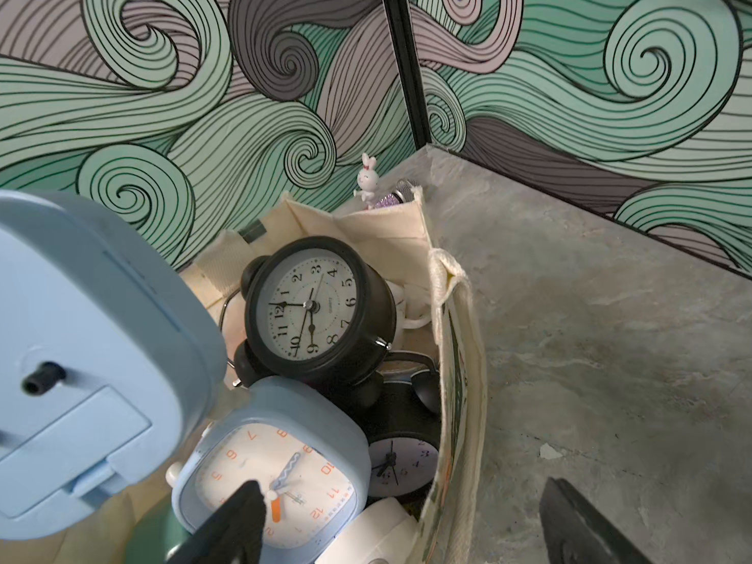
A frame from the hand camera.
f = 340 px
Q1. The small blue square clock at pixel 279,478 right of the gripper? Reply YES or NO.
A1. NO

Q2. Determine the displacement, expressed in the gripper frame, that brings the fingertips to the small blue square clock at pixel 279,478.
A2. 6.5 centimeters left / 7.7 centimeters down / 6.6 centimeters forward

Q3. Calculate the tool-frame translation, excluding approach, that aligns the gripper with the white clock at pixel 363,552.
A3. 1.7 centimeters left / 9.2 centimeters down

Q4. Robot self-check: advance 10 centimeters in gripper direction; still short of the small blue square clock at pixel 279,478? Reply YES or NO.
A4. NO

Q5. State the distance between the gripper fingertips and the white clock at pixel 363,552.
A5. about 10.2 centimeters

